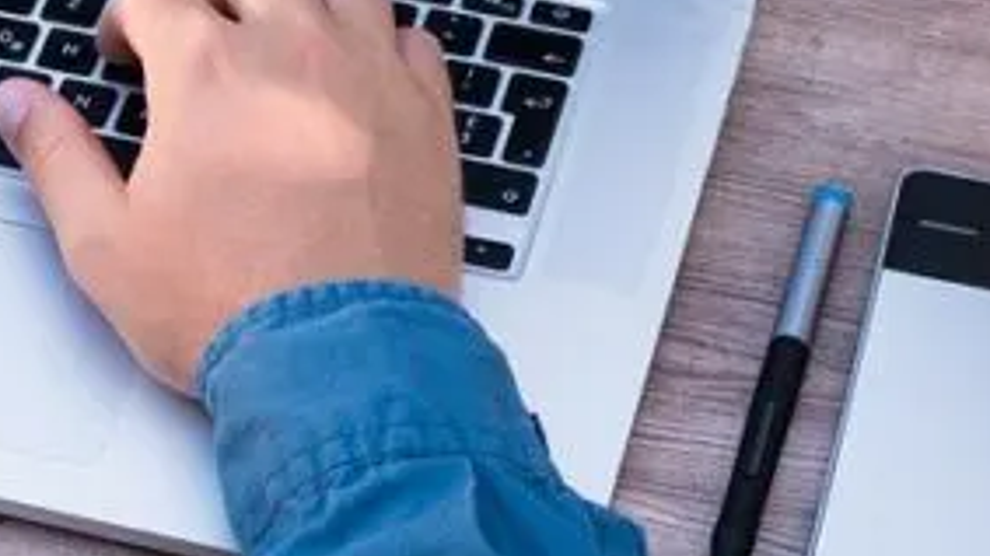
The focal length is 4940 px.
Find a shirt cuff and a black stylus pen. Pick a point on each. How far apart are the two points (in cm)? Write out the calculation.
Shirt cuff: at (358, 396), depth ≈ 128.4 cm
Black stylus pen: at (778, 382), depth ≈ 133.4 cm
Difference in the image plane ≈ 11.6 cm
Depth difference = 133.4 - 128.4 = 5.0 cm
Total distance = sqrt(difference in the image plane^2 + depth difference^2) = sqrt(11.6^2 + 5.0^2) = 12.6 cm
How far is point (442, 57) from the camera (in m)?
1.401
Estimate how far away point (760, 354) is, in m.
1.355
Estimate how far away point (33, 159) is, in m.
1.373
